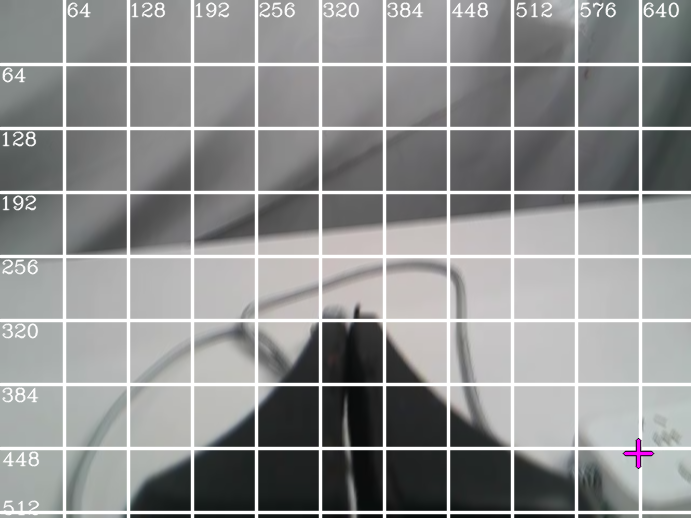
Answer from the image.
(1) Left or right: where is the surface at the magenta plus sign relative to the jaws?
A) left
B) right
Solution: B
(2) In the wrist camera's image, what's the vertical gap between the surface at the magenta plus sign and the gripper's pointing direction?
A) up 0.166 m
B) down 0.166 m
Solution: B
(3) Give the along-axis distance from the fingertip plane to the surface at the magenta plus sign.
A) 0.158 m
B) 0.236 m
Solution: A
